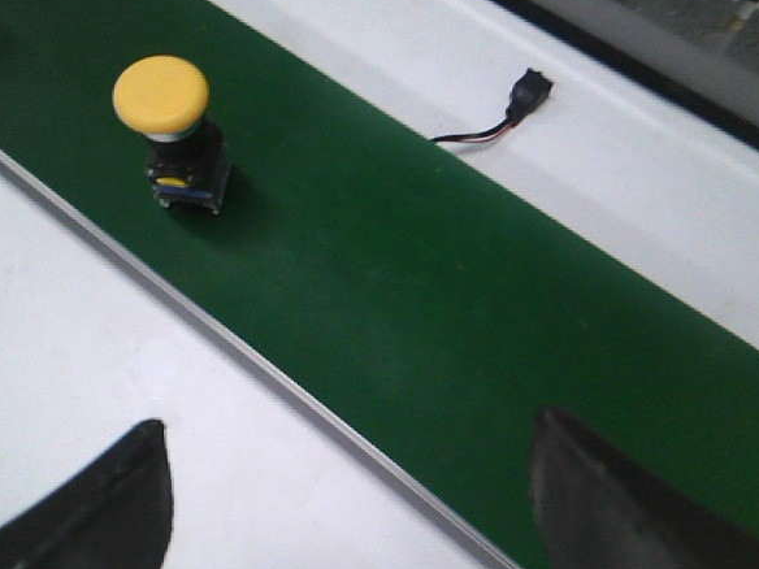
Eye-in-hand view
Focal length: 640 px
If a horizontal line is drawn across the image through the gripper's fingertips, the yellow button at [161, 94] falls above it.
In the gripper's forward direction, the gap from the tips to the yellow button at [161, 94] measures 15 centimeters.
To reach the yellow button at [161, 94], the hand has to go left.
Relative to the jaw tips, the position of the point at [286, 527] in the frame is lower.
